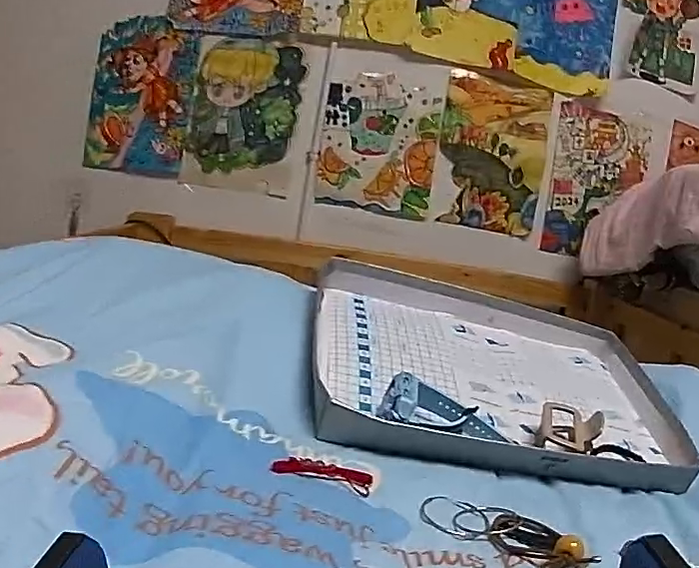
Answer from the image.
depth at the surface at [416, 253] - 1.4 meters.
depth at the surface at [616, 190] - 1.4 meters.
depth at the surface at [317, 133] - 1.4 meters.
